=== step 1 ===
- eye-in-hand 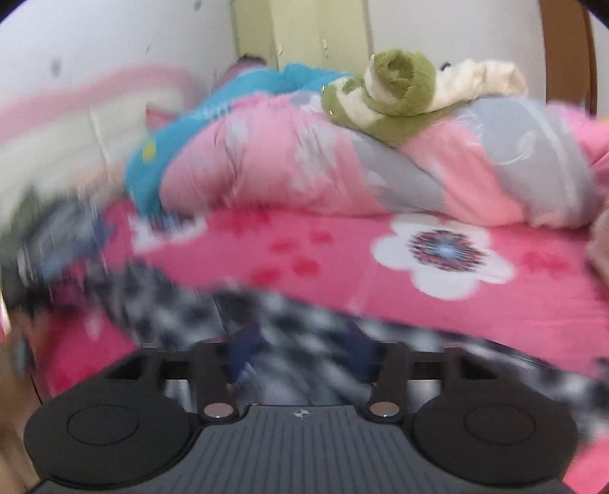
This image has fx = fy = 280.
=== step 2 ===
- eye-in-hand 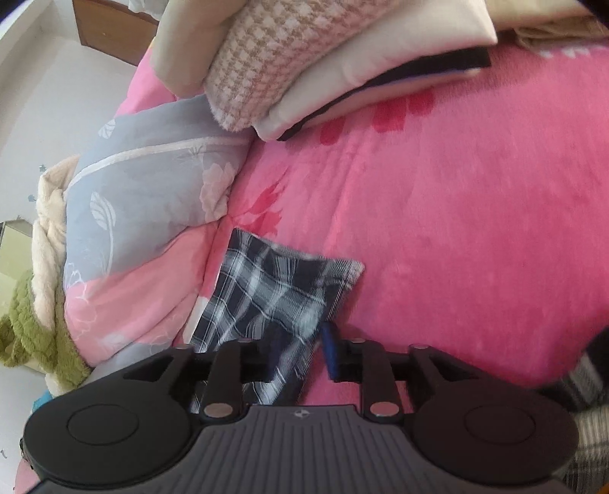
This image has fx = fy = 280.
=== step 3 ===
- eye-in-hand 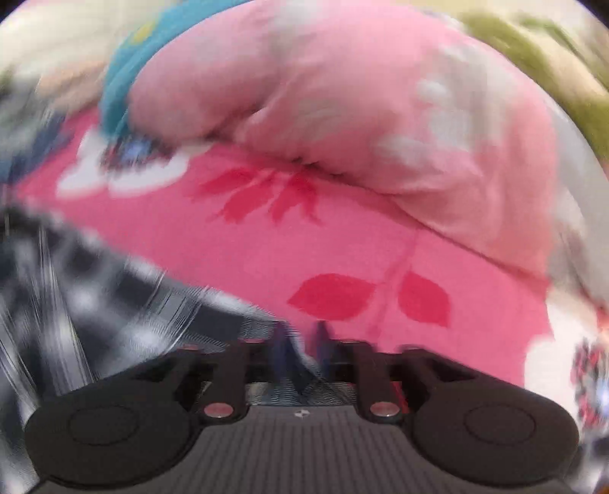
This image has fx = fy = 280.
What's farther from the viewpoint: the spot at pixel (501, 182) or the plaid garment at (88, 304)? the spot at pixel (501, 182)
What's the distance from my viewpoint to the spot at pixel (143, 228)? around 8.8 in
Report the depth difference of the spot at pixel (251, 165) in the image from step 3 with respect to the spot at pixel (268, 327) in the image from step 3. around 5.2 in
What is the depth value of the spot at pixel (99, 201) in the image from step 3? around 9.6 in
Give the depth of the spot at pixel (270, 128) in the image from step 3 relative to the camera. around 10.4 in
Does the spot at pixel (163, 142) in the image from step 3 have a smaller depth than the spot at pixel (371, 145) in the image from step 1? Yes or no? yes
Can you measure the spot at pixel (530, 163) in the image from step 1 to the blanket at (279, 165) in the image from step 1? around 19.7 in
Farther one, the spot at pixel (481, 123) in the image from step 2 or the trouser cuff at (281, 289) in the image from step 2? the trouser cuff at (281, 289) in the image from step 2
